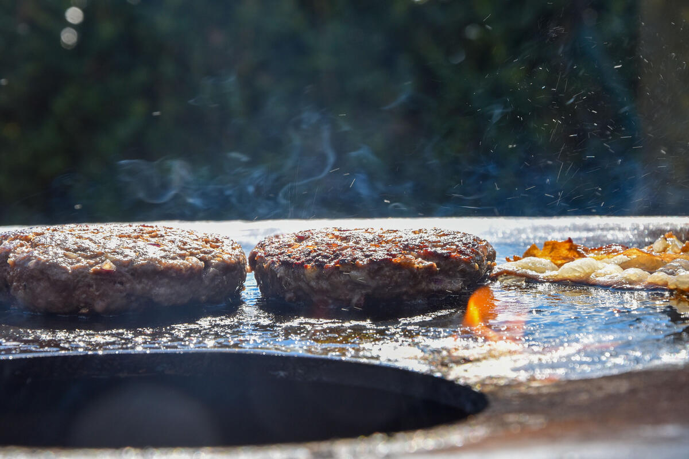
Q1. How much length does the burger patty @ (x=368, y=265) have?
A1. I make the burger patty @ (x=368, y=265) about 0.10 metres.

